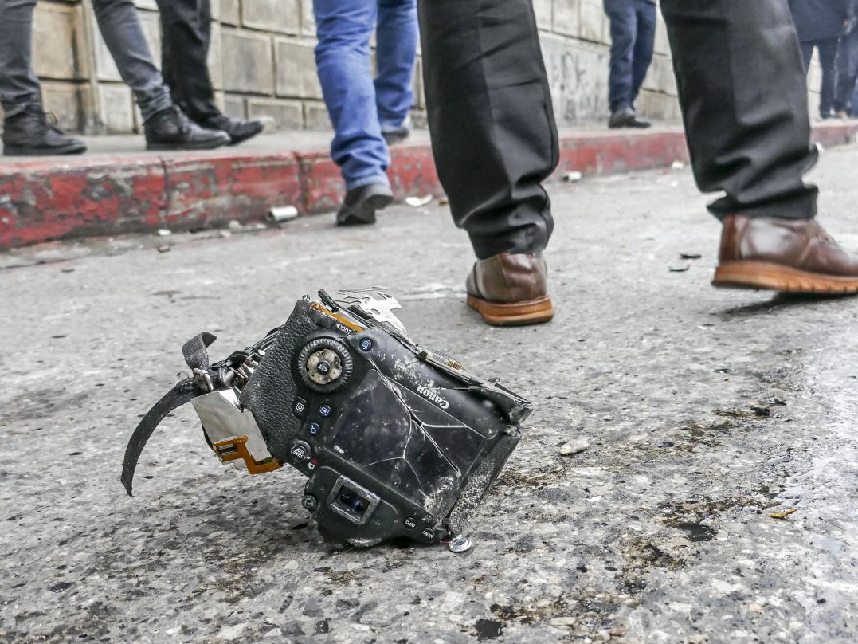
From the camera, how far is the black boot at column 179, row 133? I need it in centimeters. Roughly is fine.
467 centimeters.
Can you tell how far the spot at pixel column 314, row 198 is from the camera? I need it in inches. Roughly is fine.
183 inches.
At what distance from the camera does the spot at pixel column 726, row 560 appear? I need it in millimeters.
1915 millimeters.
